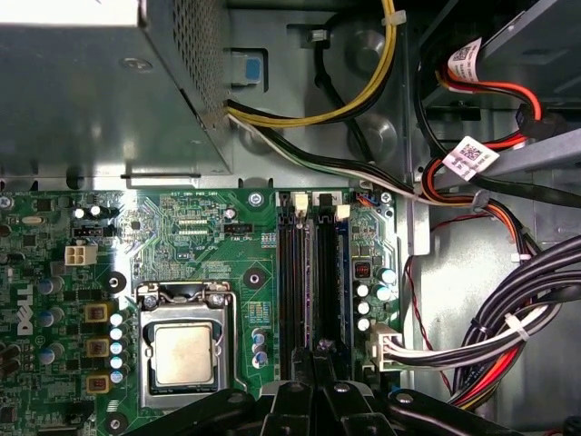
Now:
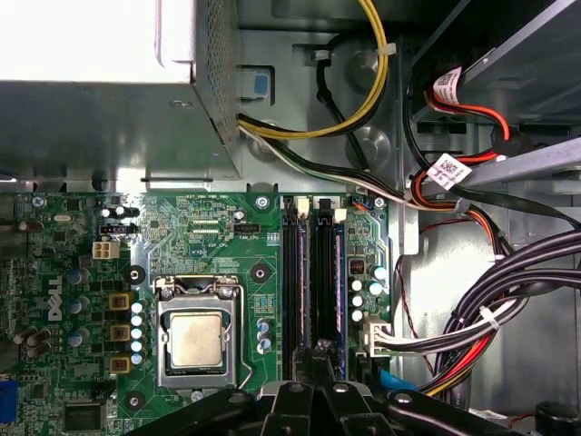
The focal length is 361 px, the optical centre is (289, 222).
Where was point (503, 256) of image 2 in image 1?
[529, 256]
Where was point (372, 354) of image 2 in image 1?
[381, 368]
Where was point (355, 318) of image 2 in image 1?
[361, 327]
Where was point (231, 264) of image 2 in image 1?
[222, 269]
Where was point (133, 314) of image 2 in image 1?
[113, 327]
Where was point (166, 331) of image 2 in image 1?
[150, 344]
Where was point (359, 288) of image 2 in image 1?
[365, 293]
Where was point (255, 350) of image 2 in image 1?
[250, 364]
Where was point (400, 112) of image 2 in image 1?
[408, 97]
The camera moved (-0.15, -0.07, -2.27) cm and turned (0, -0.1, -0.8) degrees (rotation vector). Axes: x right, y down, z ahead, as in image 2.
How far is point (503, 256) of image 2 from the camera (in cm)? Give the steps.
Same point in image 1: (529, 256)
Lens distortion: small
Corrected for the turn = (529, 256) rotated by (0, 0.1, 0.8) degrees = (529, 259)
Shift in x = 529 - 503 = 26 px
Pixels from centre = 529 - 289 = 240 px
Depth = (focal length × move right - pixels from centre × move ahead) / shift = (361 × (-0.15) - 240 × (-2.27)) / 26 = (-54.15 - (-544.8)) / 26 = 490.65 / 26 = 18.9 cm
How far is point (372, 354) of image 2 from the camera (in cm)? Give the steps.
Same point in image 1: (381, 368)
Lens distortion: small
Corrected for the turn = (381, 368) rotated by (0, 0.1, 0.8) degrees = (380, 369)
Shift in y = 369 - 354 = 15 px
Pixels from centre = 369 - 222 = 147 px
Depth = (focal length × move down - pixels from centre × move ahead) / shift = (361 × (-0.07) - 147 × (-2.27)) / 15 = (-25.27 - (-333.69)) / 15 = 308.42 / 15 = 20.6 cm
